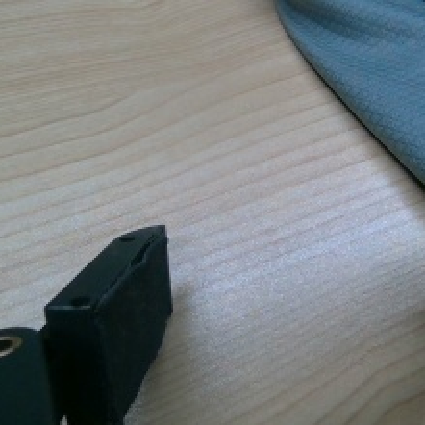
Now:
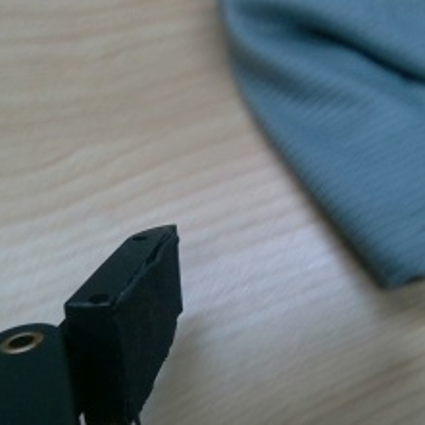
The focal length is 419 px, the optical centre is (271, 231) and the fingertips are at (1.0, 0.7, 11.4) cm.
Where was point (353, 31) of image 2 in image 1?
out of view
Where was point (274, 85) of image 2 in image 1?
[325, 25]
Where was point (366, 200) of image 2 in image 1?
out of view
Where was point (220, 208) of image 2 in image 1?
[279, 144]
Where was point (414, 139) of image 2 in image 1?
out of view
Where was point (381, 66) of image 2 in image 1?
out of view
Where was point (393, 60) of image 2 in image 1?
out of view
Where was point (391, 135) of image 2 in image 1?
out of view
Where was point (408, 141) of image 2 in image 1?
out of view
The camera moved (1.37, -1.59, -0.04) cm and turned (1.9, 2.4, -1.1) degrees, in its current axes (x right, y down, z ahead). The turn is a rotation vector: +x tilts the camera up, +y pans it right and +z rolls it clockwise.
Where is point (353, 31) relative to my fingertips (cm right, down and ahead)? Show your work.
Match in image 1: out of view, so can't triangulate
Depth by eye ~ 16.1 cm
Right of the camera = (x - centre x) * depth / focal length = (353 - 271) * 16.1 / 419 = 3.2 cm
Down from the camera = (y - centre y) * depth / focal length = (31 - 231) * 16.1 / 419 = -7.7 cm
From the fingertips = (right, down, depth) - fingertips = (3.2, -7.7, 16.1) - (1.0, 0.7, 11.4) = (2.2, -8.4, 4.7) cm
Is that point where the fingertips would close? no
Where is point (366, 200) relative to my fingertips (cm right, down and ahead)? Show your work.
Match in image 1: out of view, so can't triangulate
Depth by eye ~ 12.7 cm
Right of the camera = (x - centre x) * depth / focal length = (366 - 271) * 12.7 / 419 = 2.9 cm
Down from the camera = (y - centre y) * depth / focal length = (200 - 231) * 12.7 / 419 = -0.9 cm
From the fingertips = (right, down, depth) - fingertips = (2.9, -0.9, 12.7) - (1.0, 0.7, 11.4) = (1.9, -1.6, 1.3) cm
Is that point where the fingertips would close? no
